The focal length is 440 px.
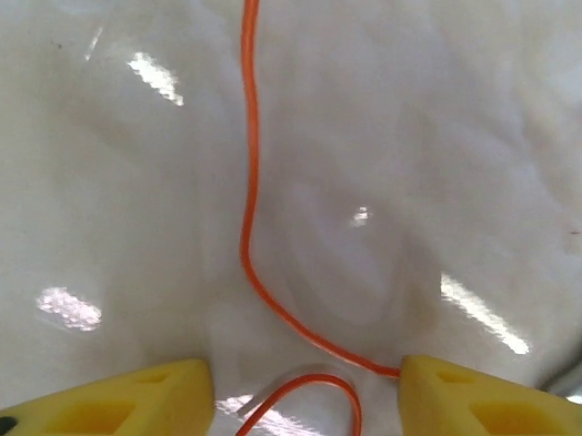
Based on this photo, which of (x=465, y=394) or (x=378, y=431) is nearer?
(x=465, y=394)

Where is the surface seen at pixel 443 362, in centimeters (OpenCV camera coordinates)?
(3.0, 2.8, 8.5)

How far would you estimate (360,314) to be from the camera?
91 mm

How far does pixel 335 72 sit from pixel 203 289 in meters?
0.05

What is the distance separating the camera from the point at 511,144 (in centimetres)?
8.6

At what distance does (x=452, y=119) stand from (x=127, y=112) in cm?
6.1

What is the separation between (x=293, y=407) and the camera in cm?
9.4

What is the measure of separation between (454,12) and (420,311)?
2.32 inches

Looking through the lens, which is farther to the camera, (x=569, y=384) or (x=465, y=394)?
(x=569, y=384)

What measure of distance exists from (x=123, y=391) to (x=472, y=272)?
0.231ft

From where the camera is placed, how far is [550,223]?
0.295 ft

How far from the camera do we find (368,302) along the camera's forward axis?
0.296 feet

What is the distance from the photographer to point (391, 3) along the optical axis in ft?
0.26

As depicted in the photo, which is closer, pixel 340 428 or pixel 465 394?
pixel 465 394

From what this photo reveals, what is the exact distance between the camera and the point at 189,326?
0.289ft

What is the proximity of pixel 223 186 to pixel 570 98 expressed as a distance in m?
0.07

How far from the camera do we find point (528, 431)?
0.07 metres

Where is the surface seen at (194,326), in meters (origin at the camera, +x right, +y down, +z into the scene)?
(-0.019, 0.022, 0.088)

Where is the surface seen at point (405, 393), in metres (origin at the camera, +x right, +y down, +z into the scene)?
(0.023, 0.035, 0.086)

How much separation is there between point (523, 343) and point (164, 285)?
0.256ft

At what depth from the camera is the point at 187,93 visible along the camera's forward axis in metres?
0.08
